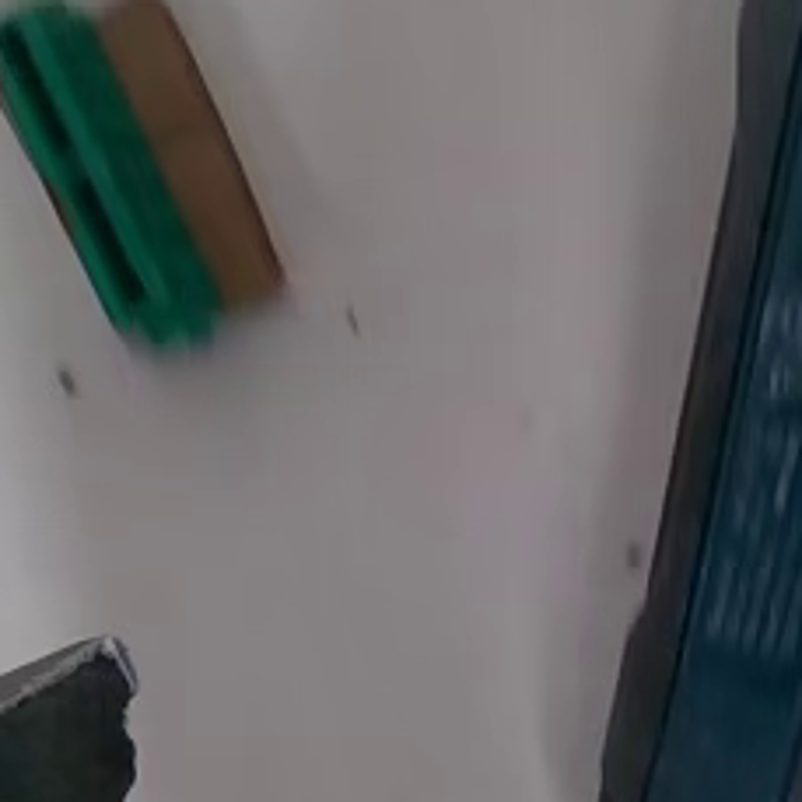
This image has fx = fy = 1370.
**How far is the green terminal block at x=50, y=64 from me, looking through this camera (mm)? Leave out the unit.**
154

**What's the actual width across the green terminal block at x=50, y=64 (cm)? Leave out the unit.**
1.3

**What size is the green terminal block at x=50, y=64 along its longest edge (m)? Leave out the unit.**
0.042

